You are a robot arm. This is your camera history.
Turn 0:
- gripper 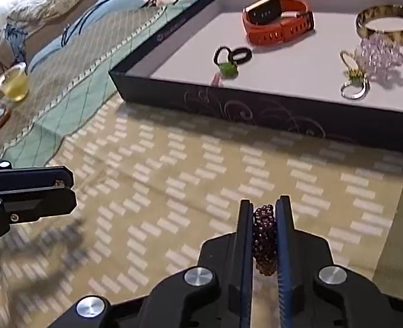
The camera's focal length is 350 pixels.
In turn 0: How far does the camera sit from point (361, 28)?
around 0.258 metres
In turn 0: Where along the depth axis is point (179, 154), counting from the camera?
around 0.244 metres
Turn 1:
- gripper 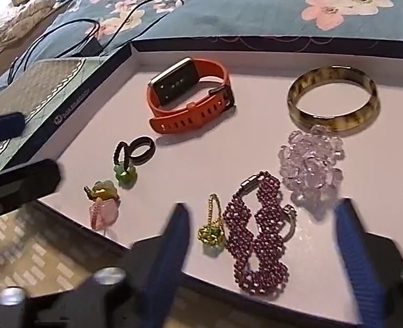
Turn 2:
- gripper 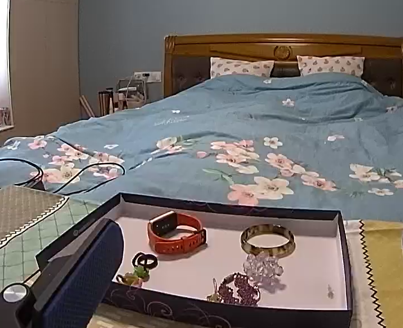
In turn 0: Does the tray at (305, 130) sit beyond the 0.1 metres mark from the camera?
yes
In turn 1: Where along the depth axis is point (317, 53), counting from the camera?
around 0.237 metres
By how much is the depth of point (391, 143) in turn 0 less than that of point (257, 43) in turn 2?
2.136 metres
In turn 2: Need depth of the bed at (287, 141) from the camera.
around 1.087 metres
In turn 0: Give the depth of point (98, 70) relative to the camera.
around 0.401 metres
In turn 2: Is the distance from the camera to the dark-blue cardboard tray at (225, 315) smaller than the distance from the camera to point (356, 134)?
yes
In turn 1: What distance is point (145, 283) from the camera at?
around 0.082 metres
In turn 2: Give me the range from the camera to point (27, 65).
around 2.420 metres
